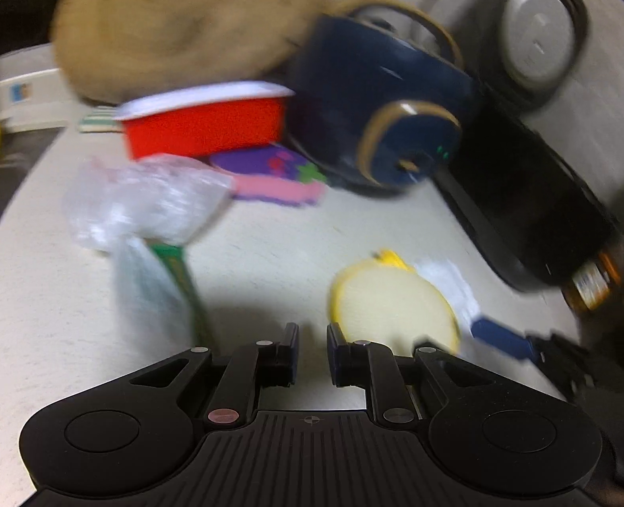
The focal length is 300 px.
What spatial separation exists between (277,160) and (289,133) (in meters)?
0.057

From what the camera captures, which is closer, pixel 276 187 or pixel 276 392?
pixel 276 392

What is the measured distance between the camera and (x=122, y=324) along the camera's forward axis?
0.167m

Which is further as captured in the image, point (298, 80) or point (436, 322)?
point (298, 80)

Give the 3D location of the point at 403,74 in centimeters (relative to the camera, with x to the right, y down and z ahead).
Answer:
(8.1, -16.0, 22.2)

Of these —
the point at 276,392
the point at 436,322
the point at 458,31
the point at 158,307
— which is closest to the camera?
the point at 158,307

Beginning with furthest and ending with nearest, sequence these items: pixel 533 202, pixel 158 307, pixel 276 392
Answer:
pixel 533 202 → pixel 276 392 → pixel 158 307

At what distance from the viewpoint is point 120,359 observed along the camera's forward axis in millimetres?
153

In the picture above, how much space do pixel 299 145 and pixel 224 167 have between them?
0.098 metres

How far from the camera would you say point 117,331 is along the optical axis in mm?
163

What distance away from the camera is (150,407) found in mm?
57

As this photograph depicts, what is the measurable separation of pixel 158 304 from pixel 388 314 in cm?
16.4

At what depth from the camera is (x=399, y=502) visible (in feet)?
0.113

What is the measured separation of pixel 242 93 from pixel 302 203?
12.3cm

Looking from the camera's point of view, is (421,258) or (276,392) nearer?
(276,392)

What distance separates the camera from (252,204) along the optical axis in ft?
0.923

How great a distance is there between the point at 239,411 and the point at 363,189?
1.081 ft

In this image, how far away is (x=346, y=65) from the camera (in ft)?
0.763

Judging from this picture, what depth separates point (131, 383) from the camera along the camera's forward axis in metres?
0.066

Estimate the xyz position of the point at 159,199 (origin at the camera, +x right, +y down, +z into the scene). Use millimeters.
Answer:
(-104, -37, 181)

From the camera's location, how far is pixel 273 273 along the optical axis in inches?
9.34

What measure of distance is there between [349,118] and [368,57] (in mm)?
63

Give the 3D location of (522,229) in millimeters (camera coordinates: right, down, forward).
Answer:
(251, -30, 289)
